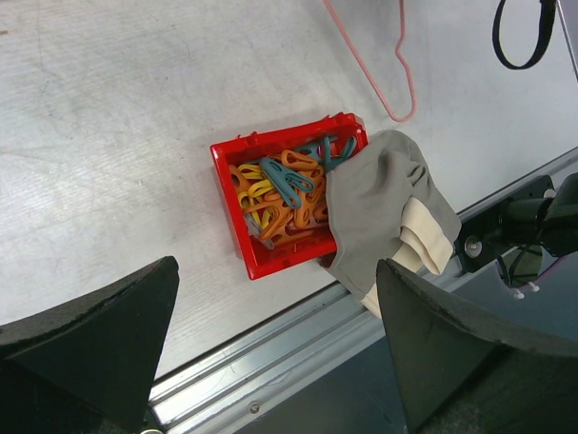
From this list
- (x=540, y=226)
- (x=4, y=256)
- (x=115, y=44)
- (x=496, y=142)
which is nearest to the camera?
(x=4, y=256)

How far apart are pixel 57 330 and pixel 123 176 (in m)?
0.308

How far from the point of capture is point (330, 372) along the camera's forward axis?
1.409 ft

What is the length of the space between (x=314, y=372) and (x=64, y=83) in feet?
1.277

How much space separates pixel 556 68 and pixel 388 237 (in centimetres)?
43.8

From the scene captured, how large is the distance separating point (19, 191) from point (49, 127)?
63 mm

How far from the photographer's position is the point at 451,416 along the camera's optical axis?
0.080 m

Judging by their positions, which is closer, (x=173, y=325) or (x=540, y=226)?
(x=173, y=325)

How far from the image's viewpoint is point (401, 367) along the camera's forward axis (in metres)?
0.117

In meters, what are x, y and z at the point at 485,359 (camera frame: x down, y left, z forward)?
(0.025, -0.035, 0.066)

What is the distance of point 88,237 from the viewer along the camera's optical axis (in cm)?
34.6

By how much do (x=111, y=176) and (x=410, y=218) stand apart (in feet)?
1.003

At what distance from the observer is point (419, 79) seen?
47.6 cm

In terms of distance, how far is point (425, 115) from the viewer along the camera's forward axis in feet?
1.570

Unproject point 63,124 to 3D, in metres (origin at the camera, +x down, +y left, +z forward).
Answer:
(-0.085, 0.206, 0.340)

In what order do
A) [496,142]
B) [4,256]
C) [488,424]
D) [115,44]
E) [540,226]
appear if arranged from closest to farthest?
[488,424] < [4,256] < [115,44] < [540,226] < [496,142]

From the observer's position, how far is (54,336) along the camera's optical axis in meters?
0.073

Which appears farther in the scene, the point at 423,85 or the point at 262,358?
the point at 423,85

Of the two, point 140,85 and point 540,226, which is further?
point 540,226

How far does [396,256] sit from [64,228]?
14.01 inches

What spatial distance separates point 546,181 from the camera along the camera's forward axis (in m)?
0.543

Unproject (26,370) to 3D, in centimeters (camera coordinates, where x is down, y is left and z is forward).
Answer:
(2.7, 4.6, 6.5)

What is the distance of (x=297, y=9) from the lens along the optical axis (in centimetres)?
42.0
